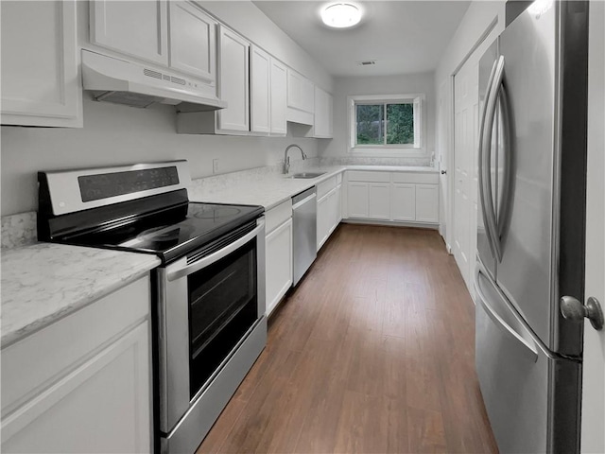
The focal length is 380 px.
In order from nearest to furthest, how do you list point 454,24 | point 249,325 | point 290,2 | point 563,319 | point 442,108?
point 563,319 < point 249,325 < point 290,2 < point 454,24 < point 442,108

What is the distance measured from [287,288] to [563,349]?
2.11 metres

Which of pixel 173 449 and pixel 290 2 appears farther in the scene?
pixel 290 2

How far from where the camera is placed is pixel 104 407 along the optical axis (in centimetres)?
107

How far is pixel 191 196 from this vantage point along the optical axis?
250 cm

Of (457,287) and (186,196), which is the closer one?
(186,196)

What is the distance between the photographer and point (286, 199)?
2.71 meters

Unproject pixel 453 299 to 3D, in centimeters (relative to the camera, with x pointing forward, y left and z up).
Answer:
(308, -121, -58)

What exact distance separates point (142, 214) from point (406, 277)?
2.52 meters

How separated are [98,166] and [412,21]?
311 cm

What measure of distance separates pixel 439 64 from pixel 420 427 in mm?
4946

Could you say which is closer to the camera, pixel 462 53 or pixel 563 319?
pixel 563 319

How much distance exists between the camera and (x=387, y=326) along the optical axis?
8.61 feet

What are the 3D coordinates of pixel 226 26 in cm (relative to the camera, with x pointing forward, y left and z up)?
(256, 51, 133)

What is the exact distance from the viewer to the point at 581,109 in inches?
38.1

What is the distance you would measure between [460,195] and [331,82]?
11.0 feet

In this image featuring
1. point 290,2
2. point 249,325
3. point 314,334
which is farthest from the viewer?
point 290,2

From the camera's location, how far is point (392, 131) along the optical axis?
639 centimetres

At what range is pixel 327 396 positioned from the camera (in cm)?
188

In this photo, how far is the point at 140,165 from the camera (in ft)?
6.64

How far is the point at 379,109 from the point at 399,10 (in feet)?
10.4

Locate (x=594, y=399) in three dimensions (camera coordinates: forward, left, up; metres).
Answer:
(0.74, -0.56, -0.33)

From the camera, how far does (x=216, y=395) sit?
1.69 metres
